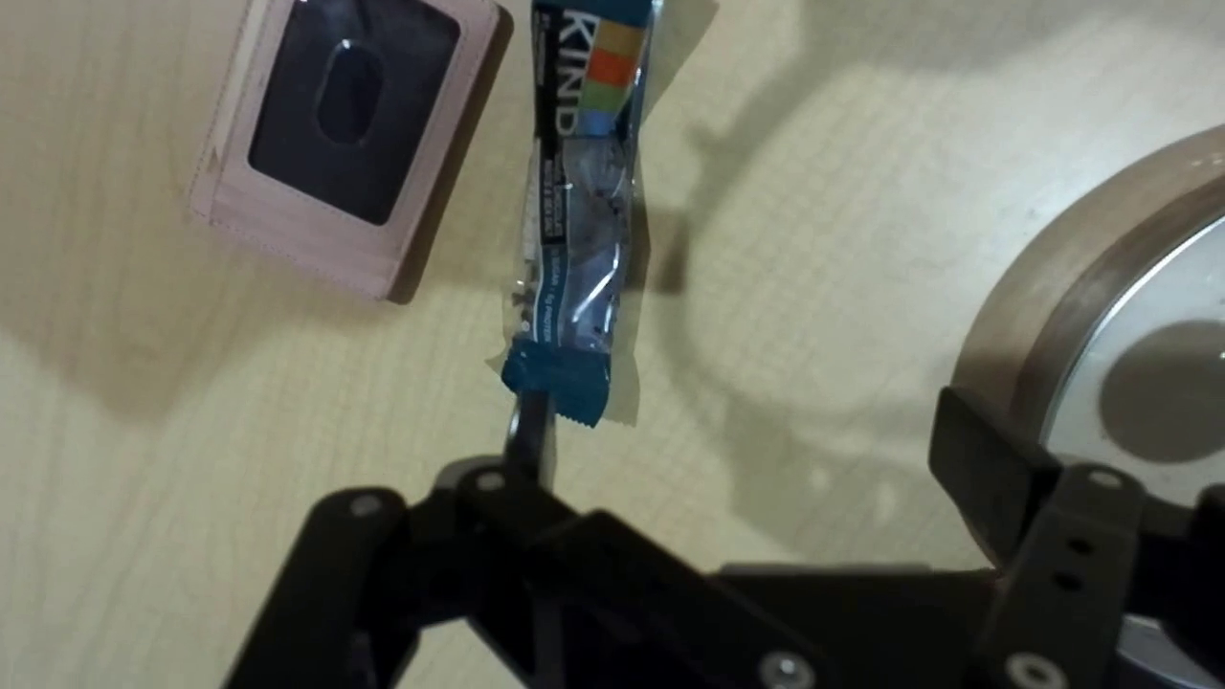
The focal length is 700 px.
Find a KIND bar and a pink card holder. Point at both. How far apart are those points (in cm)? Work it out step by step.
KIND bar: pixel (589, 32), depth ≈ 20.8 cm
Pink card holder: pixel (355, 77), depth ≈ 23.4 cm
Offset in the image plane ≈ 7.9 cm
Depth offset = 23.4 - 20.8 = 2.6 cm
Total distance = sqrt(offset in the image plane^2 + depth offset^2) = sqrt(7.9^2 + 2.6^2) = 8.3 cm
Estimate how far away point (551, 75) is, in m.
0.21
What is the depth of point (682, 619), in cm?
7.8
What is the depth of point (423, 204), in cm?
24.8
